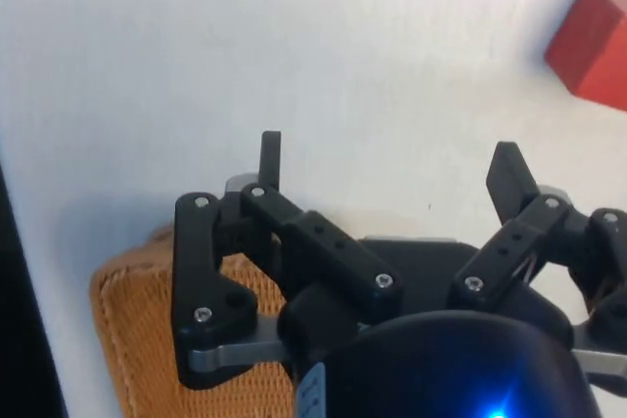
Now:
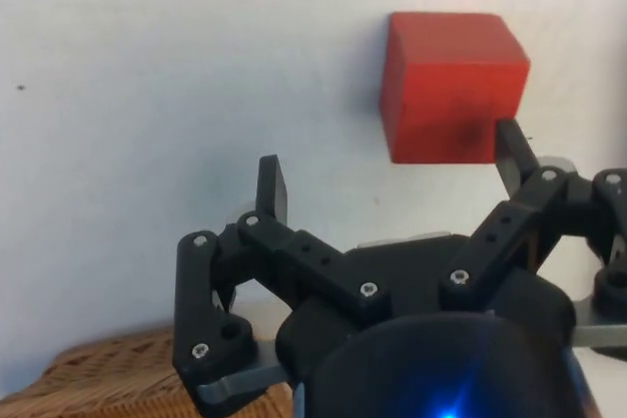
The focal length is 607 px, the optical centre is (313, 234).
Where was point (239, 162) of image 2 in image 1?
[415, 77]
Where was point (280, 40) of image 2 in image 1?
out of view
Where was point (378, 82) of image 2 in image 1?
[551, 36]
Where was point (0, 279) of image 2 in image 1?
[154, 136]
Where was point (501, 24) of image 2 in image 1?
out of view
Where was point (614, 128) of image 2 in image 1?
out of view
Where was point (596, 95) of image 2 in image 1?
out of view
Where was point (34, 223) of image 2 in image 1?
[216, 89]
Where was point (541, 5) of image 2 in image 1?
out of view
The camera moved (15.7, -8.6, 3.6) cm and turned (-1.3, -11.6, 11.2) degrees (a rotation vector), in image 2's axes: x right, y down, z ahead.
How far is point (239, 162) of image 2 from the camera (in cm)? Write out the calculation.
Same point in image 1: (415, 77)
Lens distortion: small
Corrected for the turn = (415, 77) rotated by (1.3, 11.6, -11.2) degrees = (511, 23)
Disparity in x = 511 - 239 = 272 px
Pixels from centre = 511 - 313 = 198 px
Depth = (focal length · move right - pixels from centre · move ahead) / disparity = (607 · 15.7 - 198 · 3.6) / 272 = (9529.9 - 712.8) / 272 = 8817.1 / 272 = 32.4 cm
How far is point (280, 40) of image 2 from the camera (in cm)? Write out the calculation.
Same point in image 1: out of view, so can't triangulate
Depth by eye ≈ 28.3 cm
